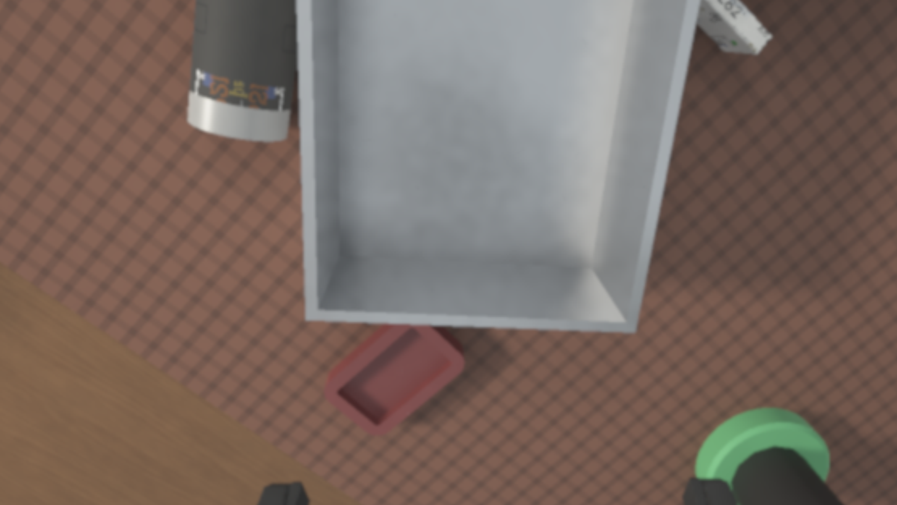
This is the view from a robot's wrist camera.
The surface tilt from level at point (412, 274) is 90°.
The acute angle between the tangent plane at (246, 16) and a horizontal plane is 12°.
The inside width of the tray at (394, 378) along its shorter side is 3.6 cm.
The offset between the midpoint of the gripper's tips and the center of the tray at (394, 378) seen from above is 12.1 cm.
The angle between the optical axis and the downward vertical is 20°.
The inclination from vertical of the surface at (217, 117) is 80°.
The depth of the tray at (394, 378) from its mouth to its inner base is 0.8 cm.
